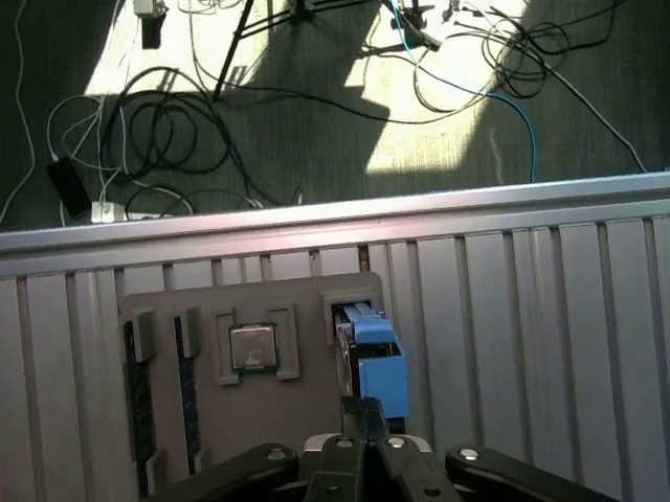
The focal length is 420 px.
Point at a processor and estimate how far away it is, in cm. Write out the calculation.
Pixel: (252, 347)
Edges: (252, 324), (255, 371)
Span in pixels = √((255 − 252)² + (371 − 324)²) = 47 px
Real span ≈ 3.6 cm
Depth = focal length × real span / span in pixels = 420 × 3.6 / 47 = 32.2 cm
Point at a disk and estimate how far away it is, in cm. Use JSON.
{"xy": [375, 362], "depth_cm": 17.7}
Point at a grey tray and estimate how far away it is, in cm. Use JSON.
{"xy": [313, 303], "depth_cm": 32.6}
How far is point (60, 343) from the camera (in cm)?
33.1
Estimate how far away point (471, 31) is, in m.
1.176
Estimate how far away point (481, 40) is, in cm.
117.7
